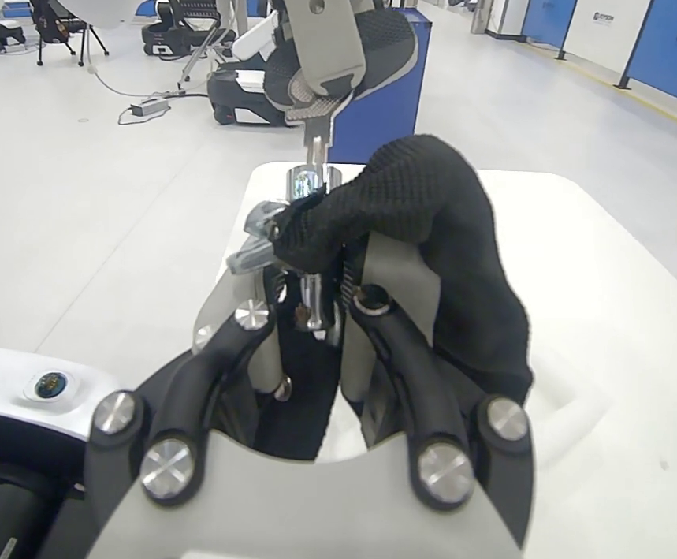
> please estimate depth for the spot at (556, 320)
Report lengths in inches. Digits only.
17.9
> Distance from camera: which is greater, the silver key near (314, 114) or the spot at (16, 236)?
spot at (16, 236)
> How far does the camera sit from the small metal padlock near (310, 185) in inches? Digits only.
4.2
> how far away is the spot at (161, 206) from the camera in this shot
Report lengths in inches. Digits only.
69.5
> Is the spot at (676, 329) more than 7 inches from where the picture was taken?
yes
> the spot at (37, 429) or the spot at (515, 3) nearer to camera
spot at (37, 429)
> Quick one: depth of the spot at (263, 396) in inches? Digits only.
4.1
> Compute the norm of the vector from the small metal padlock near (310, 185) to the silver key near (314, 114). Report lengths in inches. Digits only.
1.5
